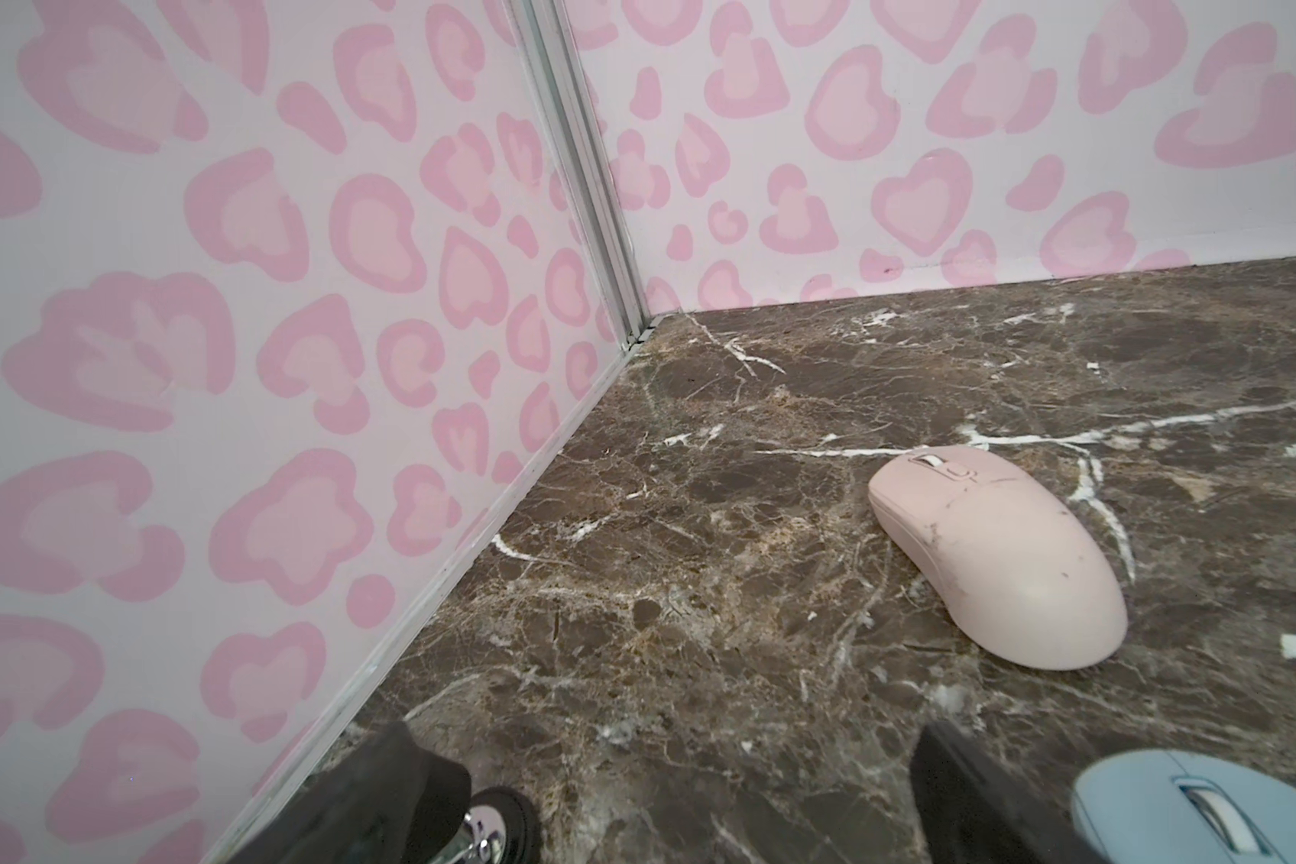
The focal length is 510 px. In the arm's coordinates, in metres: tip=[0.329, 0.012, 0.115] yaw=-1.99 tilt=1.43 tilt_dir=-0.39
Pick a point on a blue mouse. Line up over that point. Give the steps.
Blue mouse: at (1232, 841)
Where the gripper would land: below the picture
Offset right in the picture ≈ 0.123 m
Offset up in the picture ≈ 0.002 m
Picture right, in the arm's axes = (cos(yaw), sin(yaw)) = (cos(-1.99), sin(-1.99)) = (-0.407, -0.913)
Picture up, in the arm's axes = (-sin(yaw), cos(yaw)) = (0.913, -0.407)
Move = offset right × picture right + offset up × picture up = 0.123 × (-0.407, -0.913) + 0.002 × (0.913, -0.407) = (-0.048, -0.113) m
Target = tip + move = (0.329, 0.012) + (-0.048, -0.113) = (0.281, -0.101) m
Distance to move = √((-0.048)² + (-0.113)²) = 0.123 m
Lined up already (within 0.02 m)? 0.123 ≥ 0.02, so no
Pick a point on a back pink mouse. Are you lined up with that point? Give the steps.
Back pink mouse: at (1002, 556)
Where the gripper would land: below the picture
Offset right in the picture ≈ 0.113 m
Offset up in the picture ≈ 0.088 m
Picture right, in the arm's axes = (cos(yaw), sin(yaw)) = (cos(-1.99), sin(-1.99)) = (-0.407, -0.913)
Picture up, in the arm's axes = (-sin(yaw), cos(yaw)) = (0.913, -0.407)
Move = offset right × picture right + offset up × picture up = 0.113 × (-0.407, -0.913) + 0.088 × (0.913, -0.407) = (0.034, -0.139) m
Target = tip + move = (0.329, 0.012) + (0.034, -0.139) = (0.363, -0.127) m
Distance to move = √(0.034² + (-0.139)²) = 0.143 m
Lined up (within 0.02 m)? 0.143 ≥ 0.02, so no
